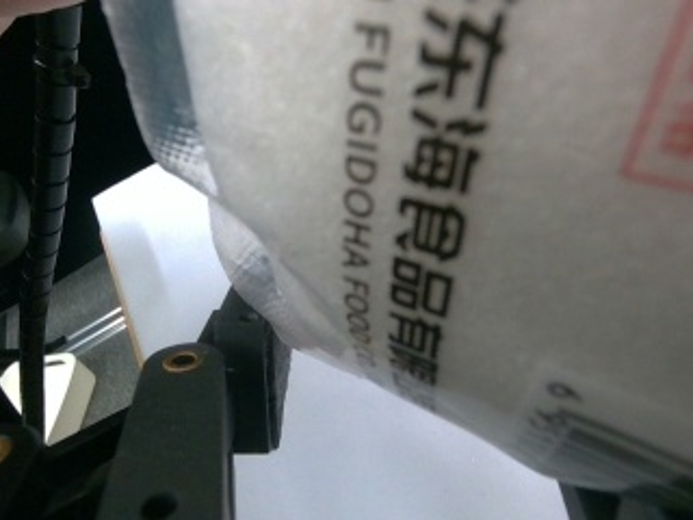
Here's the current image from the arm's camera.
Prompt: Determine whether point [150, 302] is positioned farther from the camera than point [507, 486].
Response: yes

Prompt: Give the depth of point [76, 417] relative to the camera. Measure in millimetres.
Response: Close to 1075 millimeters.

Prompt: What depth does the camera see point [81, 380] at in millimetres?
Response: Roughly 1109 millimeters.

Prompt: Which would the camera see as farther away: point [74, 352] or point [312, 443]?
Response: Point [74, 352] sits farther back.

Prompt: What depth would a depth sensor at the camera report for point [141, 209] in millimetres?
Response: Somewhere near 356 millimeters.

